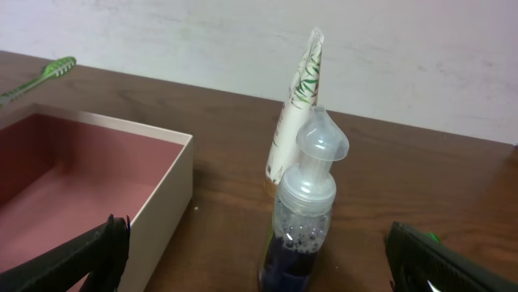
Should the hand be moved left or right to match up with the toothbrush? left
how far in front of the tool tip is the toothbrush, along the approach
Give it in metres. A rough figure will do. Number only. 0.18
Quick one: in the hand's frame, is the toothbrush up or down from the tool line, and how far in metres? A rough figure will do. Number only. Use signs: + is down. -0.03
